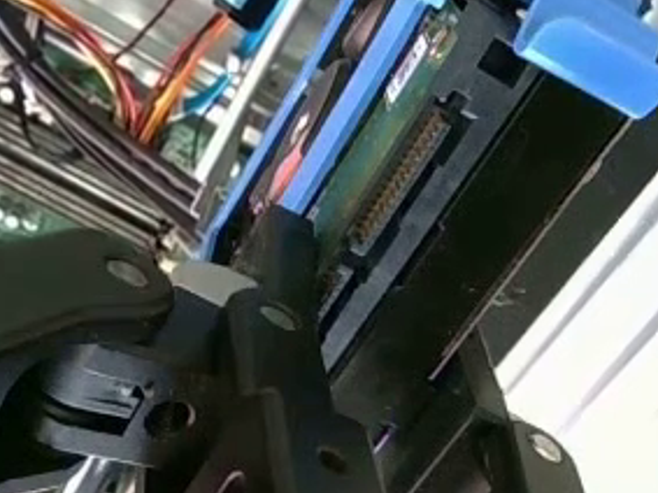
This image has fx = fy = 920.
Need depth of pixel (103, 115) from the camera.
=> 34.6 centimeters
how far away is pixel (380, 129) from pixel (103, 115)
=> 22.4 centimeters
Would you say pixel (470, 240) lies more than 9 centimeters from where the camera is? (Y/N)
=> Y
How far back is pixel (36, 159) relative to pixel (84, 347), as seen by the camera?
=> 30.6 centimeters
Please compute the straight-line distance between pixel (94, 233) and pixel (36, 159).
=> 31.4 centimeters
What is the distance between the camera and pixel (380, 129)?
=> 14.4 centimeters
For this image, determine the depth of pixel (524, 191).
=> 13.0 centimeters
Camera distance of pixel (94, 233)?
=> 11.5 centimeters
